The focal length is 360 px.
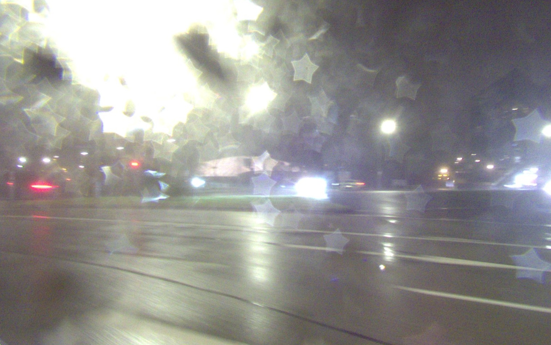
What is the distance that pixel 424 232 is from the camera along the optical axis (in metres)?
9.14

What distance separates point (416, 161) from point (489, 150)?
46.8 ft

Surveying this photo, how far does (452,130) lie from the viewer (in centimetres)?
6296

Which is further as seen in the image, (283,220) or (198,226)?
(283,220)

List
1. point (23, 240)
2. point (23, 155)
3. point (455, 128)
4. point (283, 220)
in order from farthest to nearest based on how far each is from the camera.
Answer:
point (455, 128), point (23, 155), point (283, 220), point (23, 240)

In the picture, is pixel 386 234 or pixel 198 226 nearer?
pixel 386 234

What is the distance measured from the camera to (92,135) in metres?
19.8

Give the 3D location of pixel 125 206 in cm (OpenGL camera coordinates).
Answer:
(-673, -151, -1647)

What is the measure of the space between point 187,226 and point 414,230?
6.52 m

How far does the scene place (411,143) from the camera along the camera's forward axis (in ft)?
199

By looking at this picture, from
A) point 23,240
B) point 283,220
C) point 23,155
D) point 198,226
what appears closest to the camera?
point 23,240

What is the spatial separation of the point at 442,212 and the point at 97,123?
58.1 ft

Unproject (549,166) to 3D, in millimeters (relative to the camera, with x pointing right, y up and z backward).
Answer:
(12454, 239, -15830)

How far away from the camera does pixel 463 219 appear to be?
11303 mm

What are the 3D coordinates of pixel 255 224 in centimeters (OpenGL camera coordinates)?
(-60, -153, -1084)

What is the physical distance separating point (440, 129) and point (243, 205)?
189 feet

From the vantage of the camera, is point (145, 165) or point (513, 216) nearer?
point (513, 216)

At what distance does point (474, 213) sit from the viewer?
42.6 feet

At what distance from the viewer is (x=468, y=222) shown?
34.5 ft

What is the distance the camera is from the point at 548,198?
15.7 metres

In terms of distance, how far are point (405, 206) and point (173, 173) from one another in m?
33.5

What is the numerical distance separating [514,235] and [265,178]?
67.8m

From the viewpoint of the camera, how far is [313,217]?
1243 centimetres
